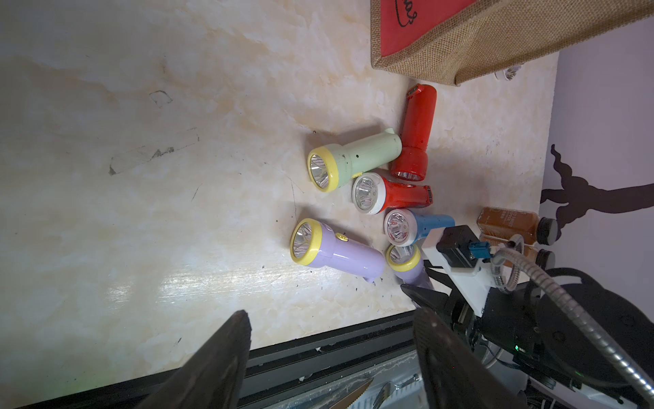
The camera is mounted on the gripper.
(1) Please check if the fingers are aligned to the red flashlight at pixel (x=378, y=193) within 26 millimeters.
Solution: No
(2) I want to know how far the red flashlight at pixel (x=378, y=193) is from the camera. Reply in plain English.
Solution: About 256 millimeters.
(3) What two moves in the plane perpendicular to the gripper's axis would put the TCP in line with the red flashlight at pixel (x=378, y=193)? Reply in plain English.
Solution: Shift 54 millimeters to the right and 25 millimeters down.
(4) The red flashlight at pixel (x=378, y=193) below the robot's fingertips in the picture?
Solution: No.
